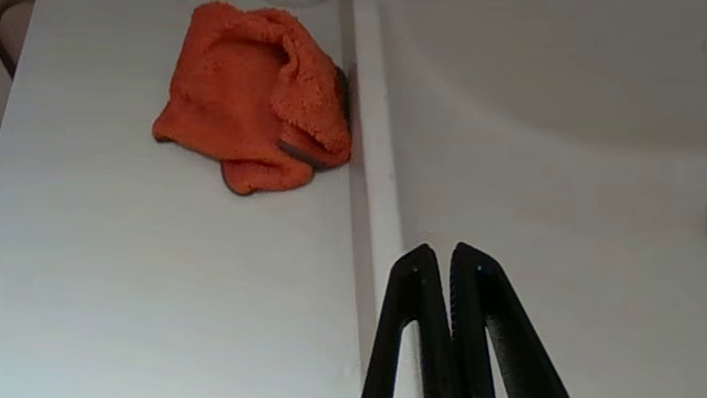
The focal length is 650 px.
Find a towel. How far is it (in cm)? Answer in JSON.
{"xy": [255, 111], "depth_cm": 38.3}
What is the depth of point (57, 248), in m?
0.365
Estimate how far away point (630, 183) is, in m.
0.480
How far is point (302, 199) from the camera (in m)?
0.394
